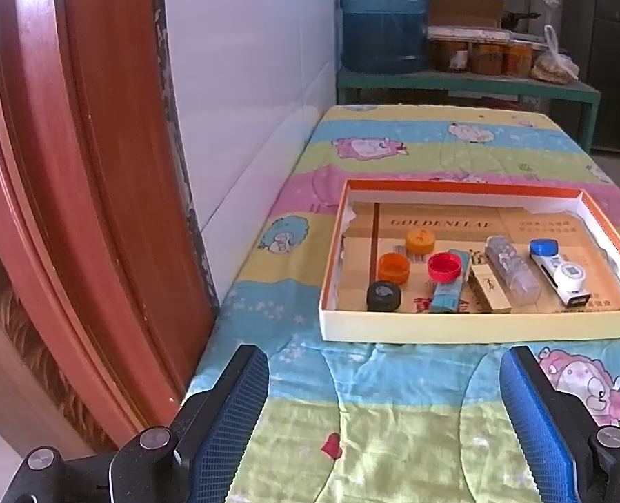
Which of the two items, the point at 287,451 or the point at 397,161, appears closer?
the point at 287,451

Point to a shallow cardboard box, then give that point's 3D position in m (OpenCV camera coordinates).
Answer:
[492, 323], at (0.136, 0.056, 0.298)

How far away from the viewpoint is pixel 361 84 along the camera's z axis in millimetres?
1156

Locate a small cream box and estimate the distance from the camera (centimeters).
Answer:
(490, 289), 33.8 centimeters

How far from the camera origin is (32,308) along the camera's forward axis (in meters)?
0.292

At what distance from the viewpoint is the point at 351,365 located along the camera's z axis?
0.313 m

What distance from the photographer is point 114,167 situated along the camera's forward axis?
9.01 inches

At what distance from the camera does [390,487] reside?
22.8 centimetres

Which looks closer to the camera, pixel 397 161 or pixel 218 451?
pixel 218 451

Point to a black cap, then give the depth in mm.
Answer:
[382, 295], 355 mm

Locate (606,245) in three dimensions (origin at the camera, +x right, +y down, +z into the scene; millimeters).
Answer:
(320, -5, 382)

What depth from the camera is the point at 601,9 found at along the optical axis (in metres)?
1.496

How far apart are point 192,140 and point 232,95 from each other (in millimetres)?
97

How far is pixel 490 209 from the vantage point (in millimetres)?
479

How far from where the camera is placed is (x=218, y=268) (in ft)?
1.237

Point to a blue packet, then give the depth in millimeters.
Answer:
[448,291], 350 millimeters

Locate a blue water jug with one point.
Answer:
(384,9)

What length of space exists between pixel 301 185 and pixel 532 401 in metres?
0.500

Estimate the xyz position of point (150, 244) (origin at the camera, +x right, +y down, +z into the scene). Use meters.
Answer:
(-0.108, -0.004, 0.274)

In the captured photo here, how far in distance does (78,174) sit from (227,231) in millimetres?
193

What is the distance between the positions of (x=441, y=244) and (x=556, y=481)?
14.37 inches

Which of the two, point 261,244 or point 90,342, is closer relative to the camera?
point 90,342
